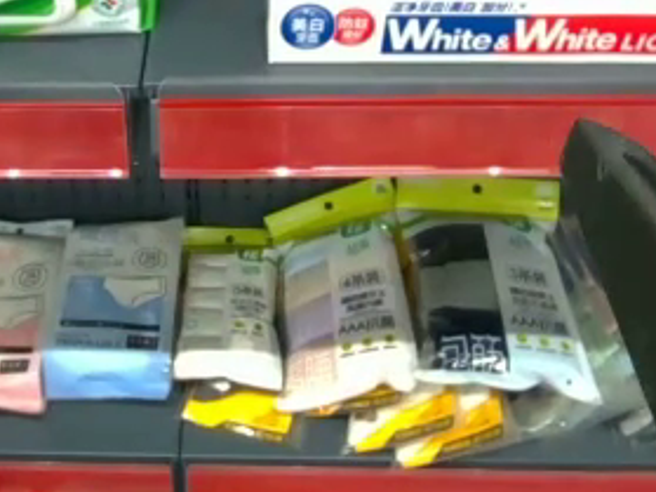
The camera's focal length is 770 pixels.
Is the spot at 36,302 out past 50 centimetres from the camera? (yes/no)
Yes.
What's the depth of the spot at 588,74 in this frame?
40 centimetres.
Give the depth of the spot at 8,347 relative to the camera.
70 centimetres.
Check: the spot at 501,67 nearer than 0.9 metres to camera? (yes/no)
Yes.
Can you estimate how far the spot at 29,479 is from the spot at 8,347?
12 centimetres.
